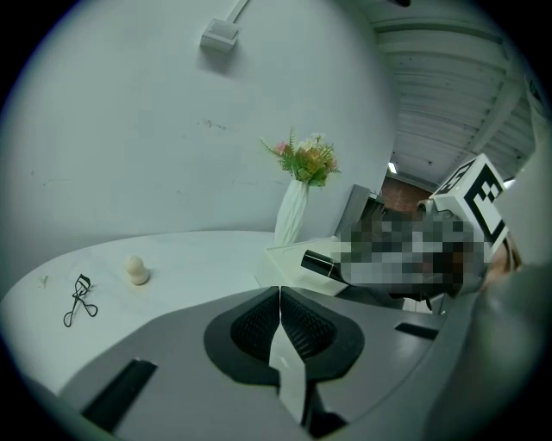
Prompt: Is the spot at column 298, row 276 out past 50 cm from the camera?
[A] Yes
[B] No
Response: B

